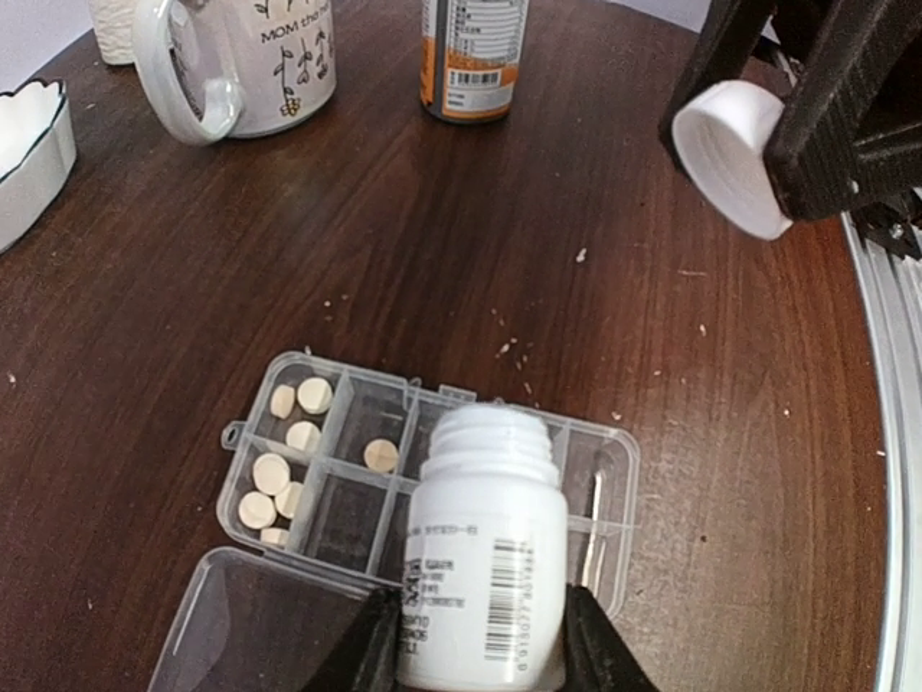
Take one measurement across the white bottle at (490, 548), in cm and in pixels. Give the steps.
True span ≈ 2.9 cm
Edge pixels: (406, 547), (565, 550)
Span in the image = √((565 - 406)² + (550 - 547)²) = 159 px
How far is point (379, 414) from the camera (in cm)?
16.3
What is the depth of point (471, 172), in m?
0.230
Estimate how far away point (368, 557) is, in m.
0.144
